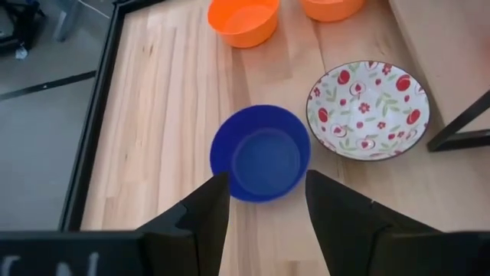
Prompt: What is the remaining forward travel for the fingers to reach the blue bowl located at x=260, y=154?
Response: Still 8.2 inches.

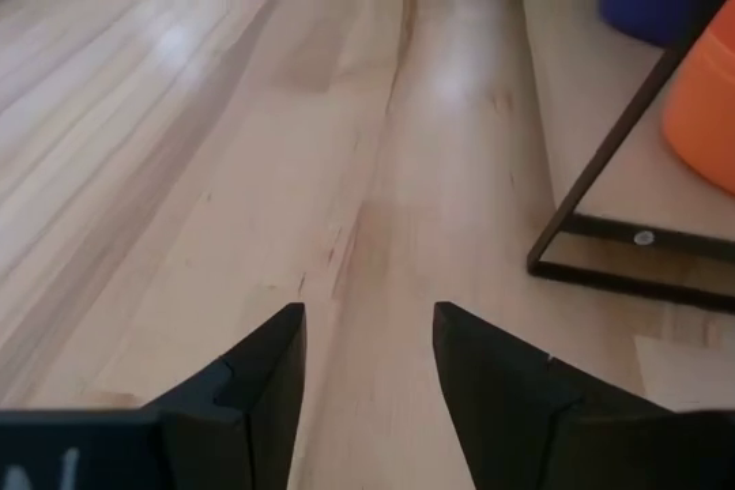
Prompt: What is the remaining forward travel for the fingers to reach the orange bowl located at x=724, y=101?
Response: Still 3.9 inches.

